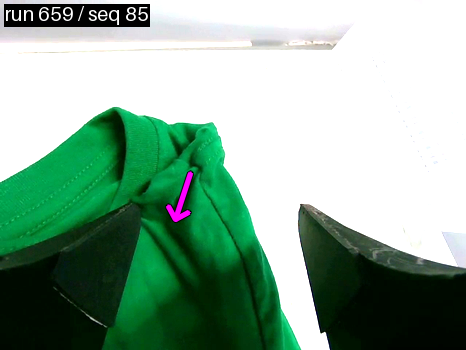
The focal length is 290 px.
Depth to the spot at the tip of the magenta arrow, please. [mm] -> Approx. 150 millimetres
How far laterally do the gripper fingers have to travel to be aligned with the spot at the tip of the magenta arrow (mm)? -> Left by 22 millimetres
